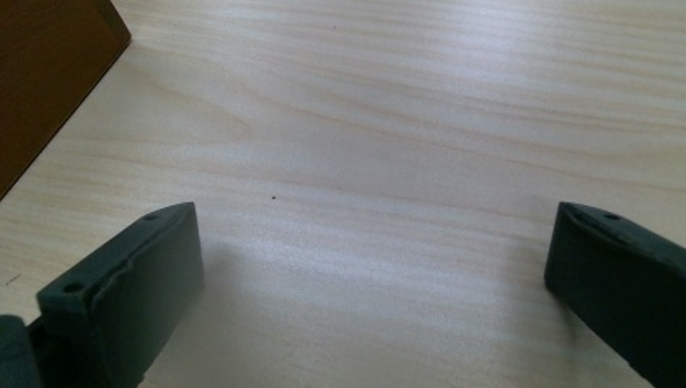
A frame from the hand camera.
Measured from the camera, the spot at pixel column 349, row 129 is 12.1 cm away.
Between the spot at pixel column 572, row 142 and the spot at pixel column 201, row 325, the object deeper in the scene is the spot at pixel column 572, row 142.
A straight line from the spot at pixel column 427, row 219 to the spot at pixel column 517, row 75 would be 7.1 cm long.
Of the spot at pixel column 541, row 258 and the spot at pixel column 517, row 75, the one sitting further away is the spot at pixel column 517, row 75.
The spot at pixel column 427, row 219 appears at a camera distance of 10.6 cm.
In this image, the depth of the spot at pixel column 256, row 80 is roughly 13.1 cm.
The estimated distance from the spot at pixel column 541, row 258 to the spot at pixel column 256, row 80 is 11.1 cm.
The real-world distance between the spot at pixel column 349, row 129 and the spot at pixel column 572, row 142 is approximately 7.6 cm.
